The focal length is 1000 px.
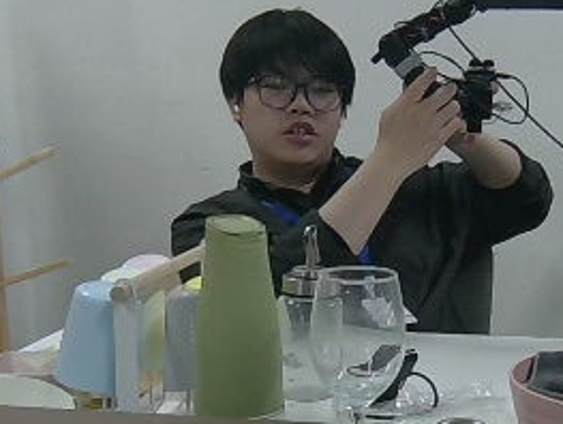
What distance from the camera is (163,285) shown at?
0.93 metres

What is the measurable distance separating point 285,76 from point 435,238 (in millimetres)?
337

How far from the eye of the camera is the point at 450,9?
1.30m

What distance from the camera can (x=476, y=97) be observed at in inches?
52.20

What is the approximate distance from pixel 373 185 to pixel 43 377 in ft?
1.75

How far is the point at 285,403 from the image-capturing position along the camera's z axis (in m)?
0.82

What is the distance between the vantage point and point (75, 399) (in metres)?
0.91

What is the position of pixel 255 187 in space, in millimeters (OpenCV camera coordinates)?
(-39, -37, 1599)

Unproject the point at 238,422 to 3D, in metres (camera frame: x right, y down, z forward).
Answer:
(-0.031, 0.149, 0.706)

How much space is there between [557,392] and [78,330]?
415 mm

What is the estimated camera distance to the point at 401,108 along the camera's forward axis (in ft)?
4.36

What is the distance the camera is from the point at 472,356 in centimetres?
123.2

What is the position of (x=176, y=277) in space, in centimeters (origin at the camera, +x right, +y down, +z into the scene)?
(-9.7, 6.2, 95.6)

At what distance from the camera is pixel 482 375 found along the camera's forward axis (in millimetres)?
1141

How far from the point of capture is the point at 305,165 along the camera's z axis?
4.981 feet
